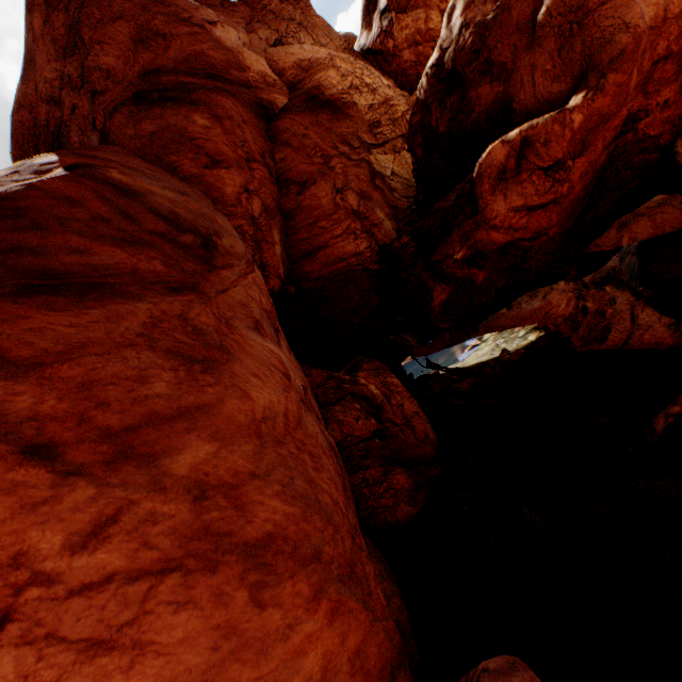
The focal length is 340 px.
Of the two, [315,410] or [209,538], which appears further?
[315,410]

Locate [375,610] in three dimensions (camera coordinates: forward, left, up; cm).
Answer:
(730, -74, -576)

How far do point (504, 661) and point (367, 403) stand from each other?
9.32 metres

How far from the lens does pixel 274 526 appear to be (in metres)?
6.30

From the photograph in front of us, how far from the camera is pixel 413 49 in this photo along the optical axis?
2517 centimetres

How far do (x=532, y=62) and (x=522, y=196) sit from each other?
13.6ft

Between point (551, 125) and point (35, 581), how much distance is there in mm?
15689

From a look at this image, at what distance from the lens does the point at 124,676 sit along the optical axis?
4.83m

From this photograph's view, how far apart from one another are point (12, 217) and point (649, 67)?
18403 millimetres

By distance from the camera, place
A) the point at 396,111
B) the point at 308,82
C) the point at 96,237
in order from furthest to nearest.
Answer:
the point at 396,111
the point at 308,82
the point at 96,237

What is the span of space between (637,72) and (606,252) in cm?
942

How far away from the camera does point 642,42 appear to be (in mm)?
9227

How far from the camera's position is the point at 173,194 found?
10891mm

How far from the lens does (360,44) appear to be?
28.1 meters

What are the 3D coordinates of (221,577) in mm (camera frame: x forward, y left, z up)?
(5656, 1989, -3915)

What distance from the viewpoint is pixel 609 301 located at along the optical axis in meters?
15.8

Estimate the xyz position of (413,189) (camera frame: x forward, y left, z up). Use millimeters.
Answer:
(20672, -4425, 9205)

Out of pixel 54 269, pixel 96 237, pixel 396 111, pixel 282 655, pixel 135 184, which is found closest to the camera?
pixel 282 655

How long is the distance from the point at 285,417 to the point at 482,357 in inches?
1625

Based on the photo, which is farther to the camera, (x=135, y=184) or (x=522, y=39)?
(x=522, y=39)

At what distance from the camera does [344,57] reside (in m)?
20.5

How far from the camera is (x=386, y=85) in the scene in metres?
22.2

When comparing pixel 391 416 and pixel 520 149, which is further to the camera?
pixel 391 416
